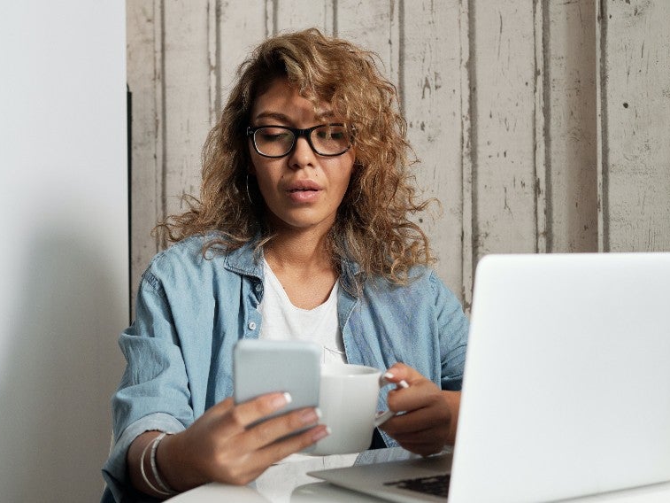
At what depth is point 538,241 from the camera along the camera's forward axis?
2037mm

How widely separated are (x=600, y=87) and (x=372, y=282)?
78 cm

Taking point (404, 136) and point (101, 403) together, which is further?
point (404, 136)

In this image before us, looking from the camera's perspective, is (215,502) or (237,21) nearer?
(215,502)

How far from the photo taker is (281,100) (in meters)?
1.43

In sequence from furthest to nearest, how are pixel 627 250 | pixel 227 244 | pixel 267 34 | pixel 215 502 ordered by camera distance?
pixel 267 34, pixel 627 250, pixel 227 244, pixel 215 502

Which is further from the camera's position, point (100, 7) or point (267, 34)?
point (267, 34)

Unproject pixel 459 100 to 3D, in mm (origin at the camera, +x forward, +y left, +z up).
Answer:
(2094, -334, 404)

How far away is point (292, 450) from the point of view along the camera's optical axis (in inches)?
29.9

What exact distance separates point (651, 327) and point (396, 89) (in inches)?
59.0

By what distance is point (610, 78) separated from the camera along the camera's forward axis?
1.82 metres

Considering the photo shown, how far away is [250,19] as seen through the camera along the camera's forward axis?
225 cm

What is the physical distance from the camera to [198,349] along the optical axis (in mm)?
1328

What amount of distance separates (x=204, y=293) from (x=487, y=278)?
0.82 m

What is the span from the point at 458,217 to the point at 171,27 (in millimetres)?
1015

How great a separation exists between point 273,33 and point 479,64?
592 mm

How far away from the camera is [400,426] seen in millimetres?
949

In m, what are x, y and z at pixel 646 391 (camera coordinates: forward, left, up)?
(0.75, -0.30, -0.13)

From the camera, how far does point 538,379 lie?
674mm

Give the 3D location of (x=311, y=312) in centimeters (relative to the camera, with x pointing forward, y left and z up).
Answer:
(145, 4, -11)

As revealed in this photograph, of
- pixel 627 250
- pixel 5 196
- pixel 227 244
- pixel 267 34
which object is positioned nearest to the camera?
pixel 5 196

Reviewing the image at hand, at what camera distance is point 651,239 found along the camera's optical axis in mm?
1793

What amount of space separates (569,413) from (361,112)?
2.86 ft
